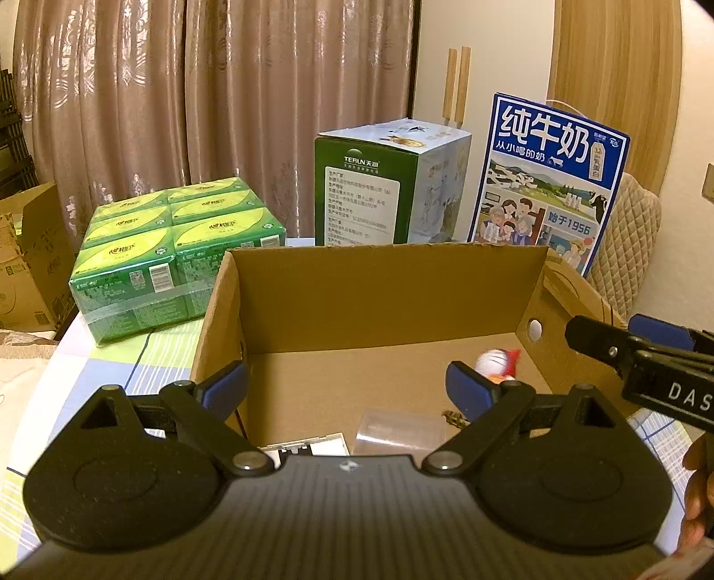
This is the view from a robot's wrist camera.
Based on this photo, what's the distance between the spot at pixel (631, 308) and the green-and-white milk carton case at (388, 187)? About 82.5 cm
Camera-wise, the blue milk case at (554, 187) or the spot at pixel (413, 18), which is closer? The blue milk case at (554, 187)
What is the Euclidean distance between the spot at pixel (339, 328) and the blue milk case at (554, 187)? About 39.3 cm
Straight-line distance, the spot at pixel (501, 149) to the open cardboard box at (379, 312)? About 33.8 cm
Say the depth of the open cardboard box at (379, 312). About 33.3 cm
The spot at pixel (631, 308) is how far from the camera? About 67.0 cm
What's the camera depth reading for the spot at pixel (114, 291)? About 29.9 cm
Distance of the green-and-white milk carton case at (388, 187) from the lens? About 33.8 cm
